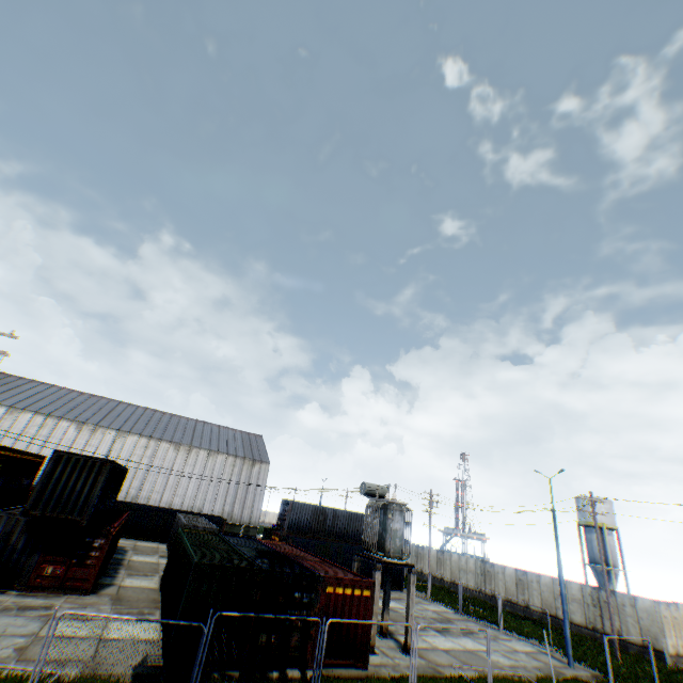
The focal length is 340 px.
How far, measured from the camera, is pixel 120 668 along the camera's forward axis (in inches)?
422

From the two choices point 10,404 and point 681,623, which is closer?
point 681,623

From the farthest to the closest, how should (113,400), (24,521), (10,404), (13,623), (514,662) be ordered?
(113,400), (10,404), (514,662), (24,521), (13,623)

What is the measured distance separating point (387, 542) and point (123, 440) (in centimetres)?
4632

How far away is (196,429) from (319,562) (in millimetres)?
48870

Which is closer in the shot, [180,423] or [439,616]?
[439,616]

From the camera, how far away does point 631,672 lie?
19.0 meters

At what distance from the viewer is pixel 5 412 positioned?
44.8 metres

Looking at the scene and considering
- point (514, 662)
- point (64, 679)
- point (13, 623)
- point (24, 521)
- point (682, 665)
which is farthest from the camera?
point (682, 665)

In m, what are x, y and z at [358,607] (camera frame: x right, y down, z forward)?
(0.70, 11.31, 14.51)

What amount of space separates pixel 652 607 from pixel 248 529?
4571cm

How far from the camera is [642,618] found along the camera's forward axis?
77.5 ft

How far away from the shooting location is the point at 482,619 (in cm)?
2703

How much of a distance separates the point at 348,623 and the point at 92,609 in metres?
11.2

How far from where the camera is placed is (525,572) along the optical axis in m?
31.5

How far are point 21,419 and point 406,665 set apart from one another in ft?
179

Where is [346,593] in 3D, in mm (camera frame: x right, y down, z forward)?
(204, 10705, 14484)

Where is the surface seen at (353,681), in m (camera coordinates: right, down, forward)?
(0.45, 12.43, 12.49)

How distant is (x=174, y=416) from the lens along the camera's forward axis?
62.7 m

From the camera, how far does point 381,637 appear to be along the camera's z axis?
17906mm

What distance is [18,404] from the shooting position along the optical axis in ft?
152

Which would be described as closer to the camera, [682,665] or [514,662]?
[514,662]

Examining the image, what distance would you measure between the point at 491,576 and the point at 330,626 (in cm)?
2850
